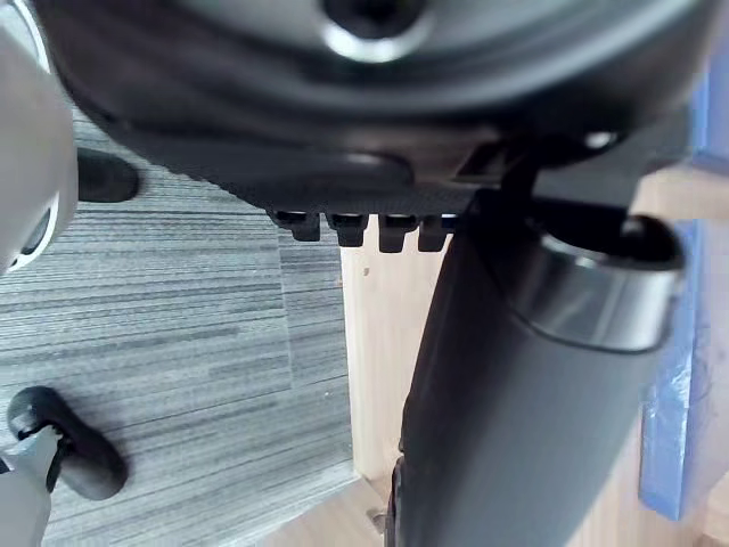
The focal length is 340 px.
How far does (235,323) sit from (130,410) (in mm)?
196

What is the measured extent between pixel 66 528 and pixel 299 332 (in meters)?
0.44

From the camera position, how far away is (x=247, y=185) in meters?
0.06

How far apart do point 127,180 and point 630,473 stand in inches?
27.16

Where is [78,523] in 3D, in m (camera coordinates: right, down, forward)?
(-0.453, 0.353, 0.498)

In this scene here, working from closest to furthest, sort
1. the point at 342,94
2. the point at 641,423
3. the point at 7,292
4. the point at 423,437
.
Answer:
1. the point at 342,94
2. the point at 423,437
3. the point at 641,423
4. the point at 7,292

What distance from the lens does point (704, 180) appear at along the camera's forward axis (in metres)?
0.31

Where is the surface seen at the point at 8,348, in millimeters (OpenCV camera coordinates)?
(-492, 78, 440)

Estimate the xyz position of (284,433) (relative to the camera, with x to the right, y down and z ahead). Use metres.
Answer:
(-0.180, 0.272, 0.640)

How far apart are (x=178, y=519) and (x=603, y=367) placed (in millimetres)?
739

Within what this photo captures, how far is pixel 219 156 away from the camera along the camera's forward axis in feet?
0.17

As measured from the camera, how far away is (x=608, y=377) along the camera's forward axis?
0.05 m

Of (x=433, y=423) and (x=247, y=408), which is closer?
(x=433, y=423)

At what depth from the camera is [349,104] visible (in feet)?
0.14

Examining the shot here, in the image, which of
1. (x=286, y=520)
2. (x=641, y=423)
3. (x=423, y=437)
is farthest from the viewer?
(x=286, y=520)

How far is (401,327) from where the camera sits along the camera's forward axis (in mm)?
664

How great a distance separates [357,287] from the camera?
24.59 inches

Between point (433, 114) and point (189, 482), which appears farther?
point (189, 482)

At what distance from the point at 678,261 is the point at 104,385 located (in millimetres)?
651

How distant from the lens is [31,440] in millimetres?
429

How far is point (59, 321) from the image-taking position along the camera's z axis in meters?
0.47

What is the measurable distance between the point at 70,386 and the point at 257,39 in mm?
633

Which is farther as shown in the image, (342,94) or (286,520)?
(286,520)
